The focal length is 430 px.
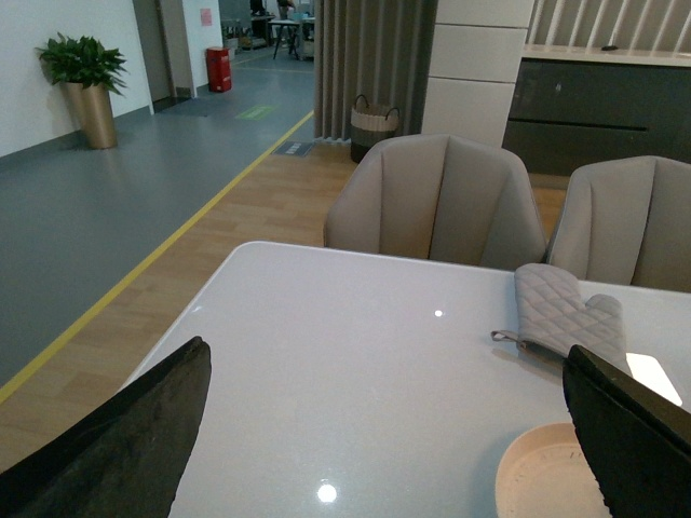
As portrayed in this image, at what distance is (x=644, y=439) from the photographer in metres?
0.076

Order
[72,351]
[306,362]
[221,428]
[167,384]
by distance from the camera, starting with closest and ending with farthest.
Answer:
[167,384], [221,428], [306,362], [72,351]

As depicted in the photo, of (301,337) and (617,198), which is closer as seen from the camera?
(301,337)

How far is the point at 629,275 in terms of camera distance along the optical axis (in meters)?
0.889

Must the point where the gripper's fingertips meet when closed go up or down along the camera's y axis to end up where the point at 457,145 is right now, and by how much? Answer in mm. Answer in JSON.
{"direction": "up", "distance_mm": 265}

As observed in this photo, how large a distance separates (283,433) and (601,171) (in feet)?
2.550

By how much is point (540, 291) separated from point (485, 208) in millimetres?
261

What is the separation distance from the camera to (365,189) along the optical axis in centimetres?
88.9

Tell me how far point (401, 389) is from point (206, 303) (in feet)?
1.128

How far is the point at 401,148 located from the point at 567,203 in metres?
0.352

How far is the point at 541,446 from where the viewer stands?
459 mm

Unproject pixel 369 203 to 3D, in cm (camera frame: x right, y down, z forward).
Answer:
(5.2, -12.8, 90.2)

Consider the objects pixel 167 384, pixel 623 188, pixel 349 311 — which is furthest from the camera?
pixel 623 188

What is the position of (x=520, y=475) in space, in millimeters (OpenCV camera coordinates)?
(180, 215, 437)

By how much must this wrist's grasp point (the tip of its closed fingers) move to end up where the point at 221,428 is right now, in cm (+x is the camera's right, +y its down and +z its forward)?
(-14.9, 16.6, 38.6)

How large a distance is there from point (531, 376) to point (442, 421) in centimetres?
15.4

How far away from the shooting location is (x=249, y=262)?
81.3 centimetres

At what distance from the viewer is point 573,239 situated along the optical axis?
83.2 cm

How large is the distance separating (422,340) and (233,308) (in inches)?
11.82

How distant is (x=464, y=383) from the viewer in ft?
1.823

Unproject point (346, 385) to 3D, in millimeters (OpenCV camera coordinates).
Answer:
(2, 154, 549)

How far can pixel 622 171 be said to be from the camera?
2.761ft

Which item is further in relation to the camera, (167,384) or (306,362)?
(306,362)

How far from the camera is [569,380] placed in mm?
99

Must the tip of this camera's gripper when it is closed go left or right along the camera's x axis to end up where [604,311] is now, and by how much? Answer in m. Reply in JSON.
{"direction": "right", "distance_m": 0.386}

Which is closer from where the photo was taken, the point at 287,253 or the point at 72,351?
the point at 287,253

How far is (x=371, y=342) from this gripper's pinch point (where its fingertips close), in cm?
53.0
